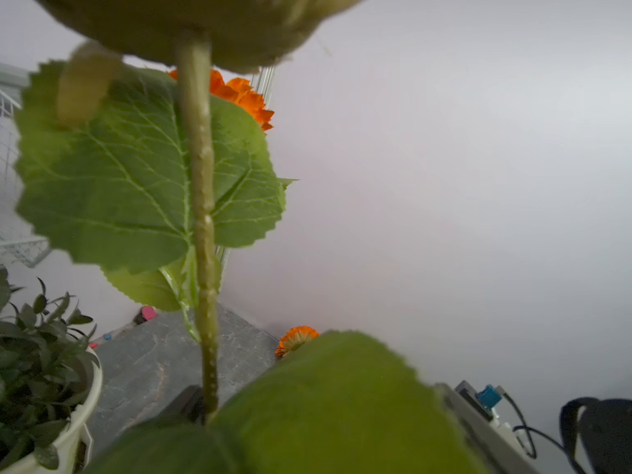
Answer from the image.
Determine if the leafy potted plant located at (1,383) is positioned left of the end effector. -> yep
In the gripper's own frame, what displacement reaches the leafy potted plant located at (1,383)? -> left by 0.237 meters, down by 0.097 meters, forward by 0.080 meters
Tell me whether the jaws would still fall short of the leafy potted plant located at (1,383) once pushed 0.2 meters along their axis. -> nope
